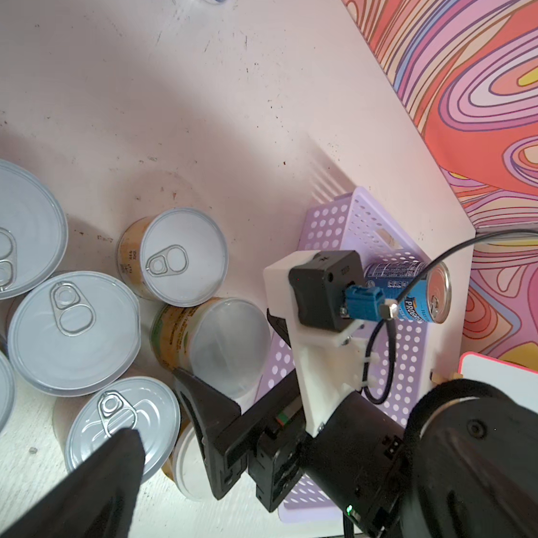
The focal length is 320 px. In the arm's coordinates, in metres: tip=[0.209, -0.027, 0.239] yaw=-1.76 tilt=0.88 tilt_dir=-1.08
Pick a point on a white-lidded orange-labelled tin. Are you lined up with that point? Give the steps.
White-lidded orange-labelled tin: pixel (174, 256)
Going straight down, the gripper lands at: (114, 354)
Error right in the image ≈ 0.042 m
Error up in the image ≈ 0.065 m
Image right, in the arm's axes = (cos(yaw), sin(yaw)) = (cos(-1.76), sin(-1.76)) = (-0.188, -0.982)
Image up, in the arm's axes = (-sin(yaw), cos(yaw)) = (0.982, -0.188)
Move = error right × image right + error up × image up = 0.042 × (-0.188, -0.982) + 0.065 × (0.982, -0.188) = (0.056, -0.053) m
Goal = tip + move = (0.209, -0.027) + (0.056, -0.053) = (0.265, -0.080) m
Distance to move = √(0.056² + (-0.053)²) = 0.077 m
Lined up (within 0.02 m)? 0.077 ≥ 0.02, so no
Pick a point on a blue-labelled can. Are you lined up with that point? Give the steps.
Blue-labelled can: pixel (424, 305)
Going straight down, the gripper lands at: (114, 354)
Error right in the image ≈ 0.383 m
Error up in the image ≈ 0.011 m
Image right, in the arm's axes = (cos(yaw), sin(yaw)) = (cos(-1.76), sin(-1.76)) = (-0.188, -0.982)
Image up, in the arm's axes = (-sin(yaw), cos(yaw)) = (0.982, -0.188)
Move = error right × image right + error up × image up = 0.383 × (-0.188, -0.982) + 0.011 × (0.982, -0.188) = (-0.061, -0.378) m
Goal = tip + move = (0.209, -0.027) + (-0.061, -0.378) = (0.148, -0.405) m
Distance to move = √((-0.061)² + (-0.378)²) = 0.383 m
Lined up (within 0.02 m)? 0.383 ≥ 0.02, so no
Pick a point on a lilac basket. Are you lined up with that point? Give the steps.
Lilac basket: pixel (358, 230)
Going straight down, the gripper lands at: (114, 354)
Error right in the image ≈ 0.330 m
Error up in the image ≈ 0.113 m
Image right, in the arm's axes = (cos(yaw), sin(yaw)) = (cos(-1.76), sin(-1.76)) = (-0.188, -0.982)
Image up, in the arm's axes = (-sin(yaw), cos(yaw)) = (0.982, -0.188)
Move = error right × image right + error up × image up = 0.330 × (-0.188, -0.982) + 0.113 × (0.982, -0.188) = (0.049, -0.345) m
Goal = tip + move = (0.209, -0.027) + (0.049, -0.345) = (0.258, -0.372) m
Distance to move = √(0.049² + (-0.345)²) = 0.348 m
Lined up (within 0.02 m)? 0.348 ≥ 0.02, so no
